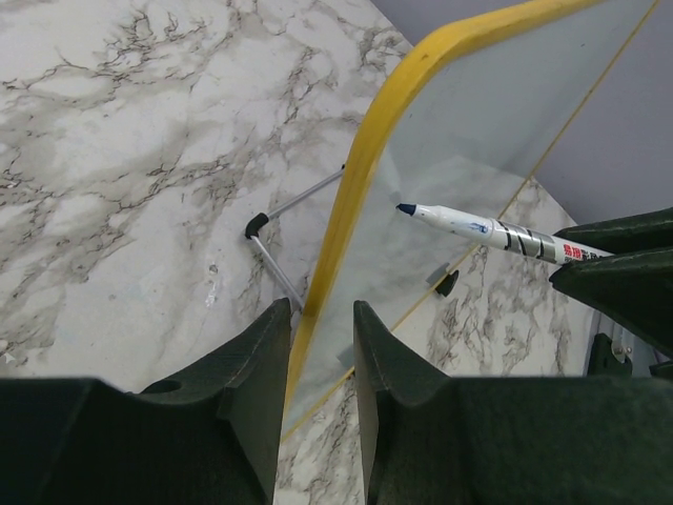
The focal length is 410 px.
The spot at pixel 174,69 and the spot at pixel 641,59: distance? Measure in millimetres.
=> 543 millimetres
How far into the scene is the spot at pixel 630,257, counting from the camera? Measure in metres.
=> 0.149 metres
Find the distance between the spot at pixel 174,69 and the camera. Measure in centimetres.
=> 37.7 centimetres
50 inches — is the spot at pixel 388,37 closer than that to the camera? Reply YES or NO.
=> YES
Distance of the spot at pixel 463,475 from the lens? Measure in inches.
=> 1.3 inches
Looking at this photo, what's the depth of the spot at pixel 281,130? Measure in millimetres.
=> 415 millimetres
